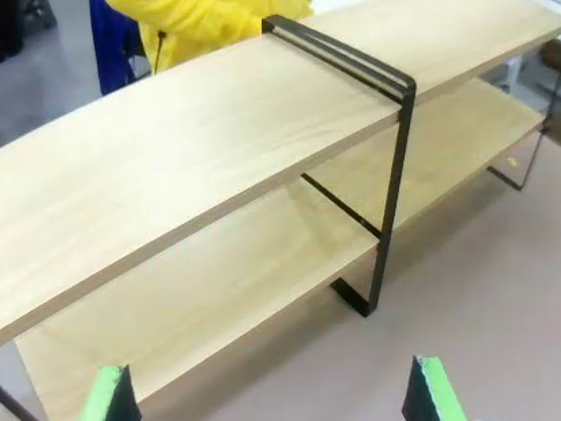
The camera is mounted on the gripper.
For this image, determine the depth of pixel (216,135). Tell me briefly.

Estimated at 39.6 cm.

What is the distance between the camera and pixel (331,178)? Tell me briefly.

Roughly 62.2 cm.

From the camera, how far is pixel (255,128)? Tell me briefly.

Pixel (255,128) sits about 40.0 cm away.

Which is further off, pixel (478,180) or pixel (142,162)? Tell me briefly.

That's pixel (478,180).

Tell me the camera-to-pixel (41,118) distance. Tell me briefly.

267.0 cm from the camera.

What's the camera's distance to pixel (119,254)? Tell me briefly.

The camera is 31.3 cm from pixel (119,254).

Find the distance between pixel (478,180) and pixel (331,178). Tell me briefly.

I get 37.2 cm.

